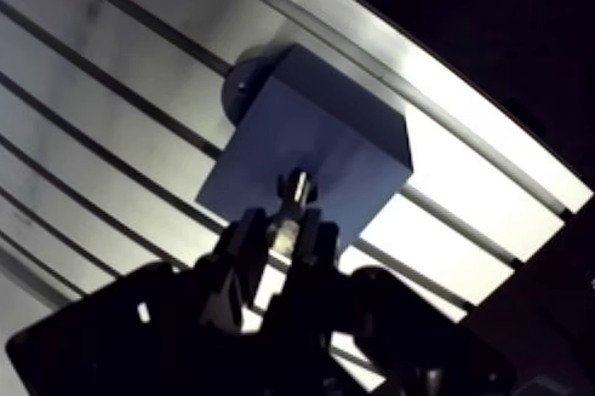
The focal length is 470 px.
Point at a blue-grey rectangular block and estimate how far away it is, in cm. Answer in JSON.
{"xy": [319, 127], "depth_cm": 19.4}
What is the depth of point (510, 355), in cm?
171.8
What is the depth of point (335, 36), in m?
0.248
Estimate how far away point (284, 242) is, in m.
0.171
